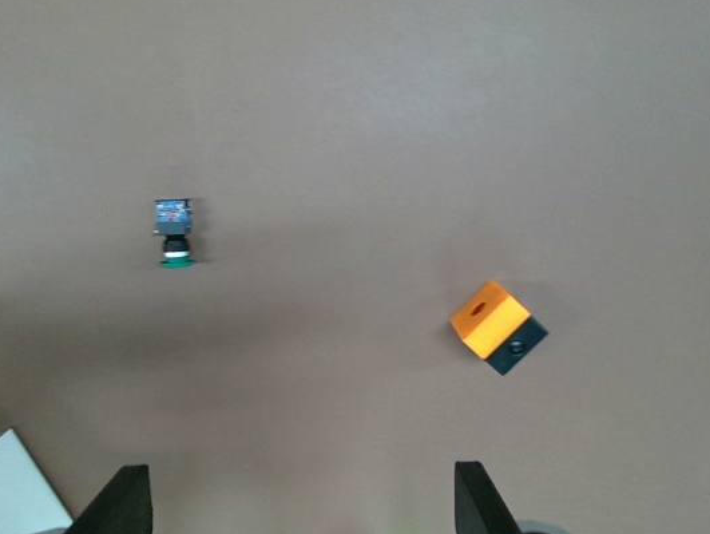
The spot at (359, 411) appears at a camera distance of 0.672 metres.
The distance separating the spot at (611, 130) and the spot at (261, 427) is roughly 0.559 metres.
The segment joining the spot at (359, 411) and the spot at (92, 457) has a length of 0.363 metres.
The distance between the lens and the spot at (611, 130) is 0.600 metres.
